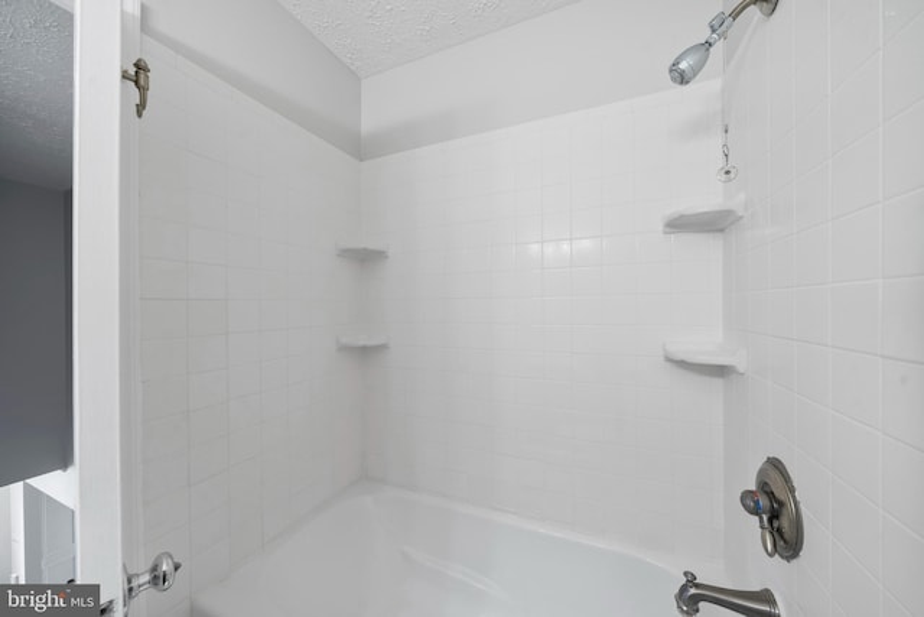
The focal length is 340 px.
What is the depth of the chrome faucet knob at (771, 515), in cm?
63.8
